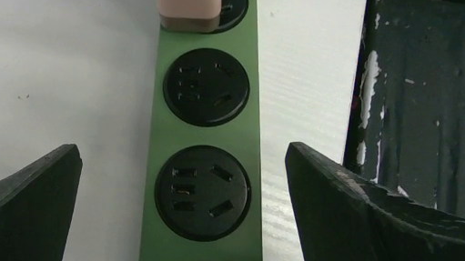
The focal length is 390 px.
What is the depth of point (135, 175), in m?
0.183
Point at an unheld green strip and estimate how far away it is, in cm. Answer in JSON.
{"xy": [169, 251], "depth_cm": 14.2}
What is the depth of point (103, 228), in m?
0.173
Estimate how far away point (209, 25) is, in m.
0.171
